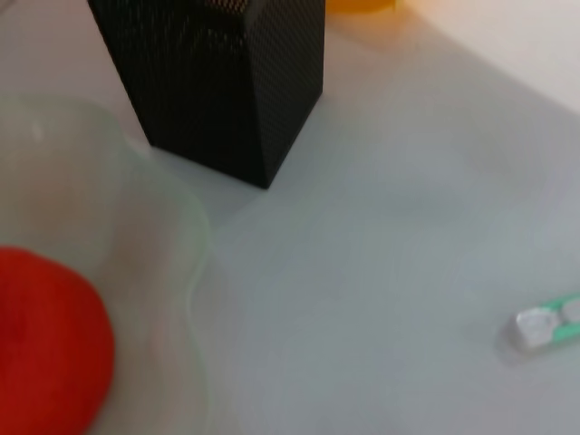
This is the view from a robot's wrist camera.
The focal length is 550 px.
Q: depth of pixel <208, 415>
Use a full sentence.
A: Pixel <208, 415> is at a depth of 22.4 centimetres.
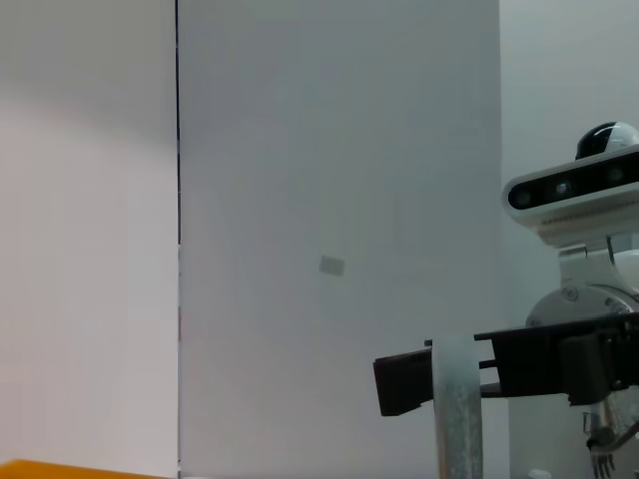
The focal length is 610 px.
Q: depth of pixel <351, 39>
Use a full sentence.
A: Pixel <351, 39> is at a depth of 74.0 centimetres.
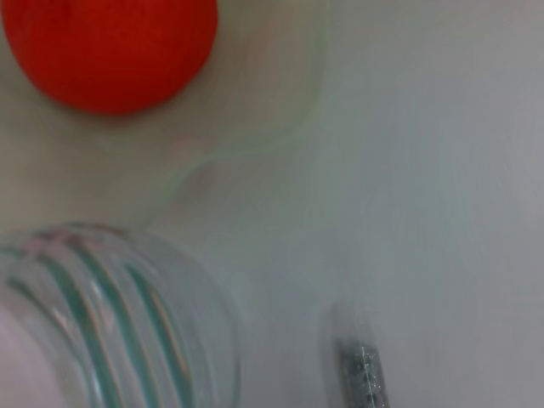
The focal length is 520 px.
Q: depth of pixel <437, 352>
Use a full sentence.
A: Pixel <437, 352> is at a depth of 20.4 centimetres.
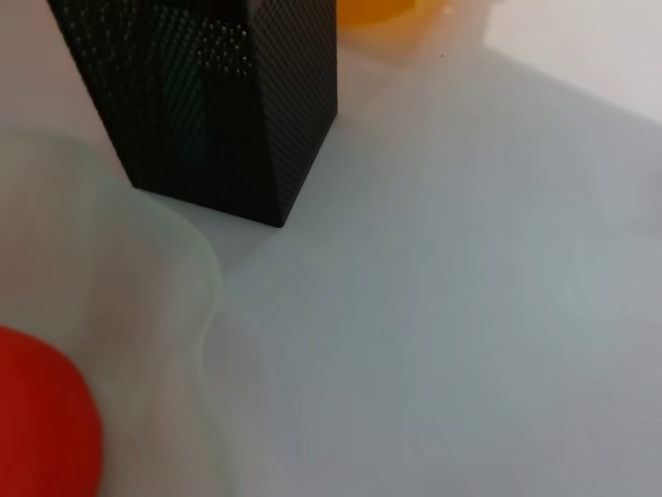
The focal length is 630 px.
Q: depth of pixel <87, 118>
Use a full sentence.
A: Pixel <87, 118> is at a depth of 29.7 centimetres.
